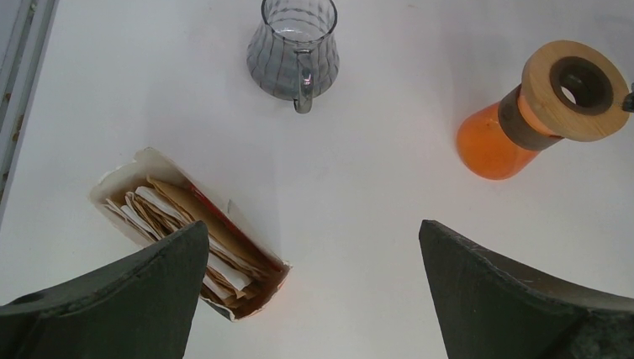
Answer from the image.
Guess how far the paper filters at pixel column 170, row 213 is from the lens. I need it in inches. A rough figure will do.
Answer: Close to 10 in.
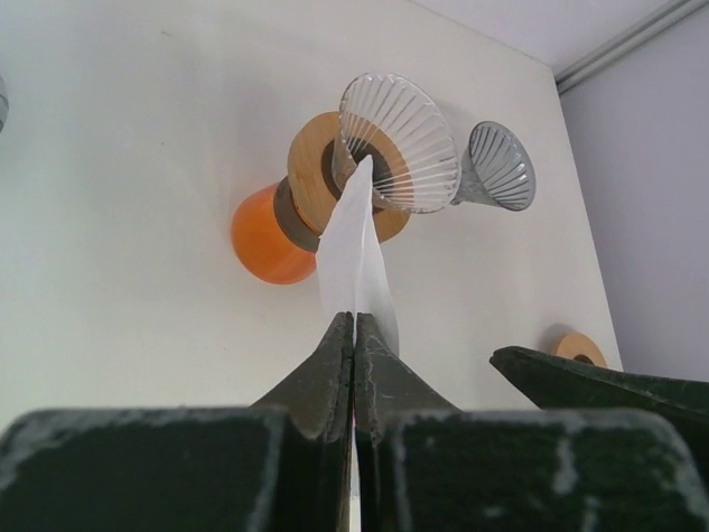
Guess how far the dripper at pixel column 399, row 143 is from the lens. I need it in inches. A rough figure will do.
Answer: Close to 13 in.
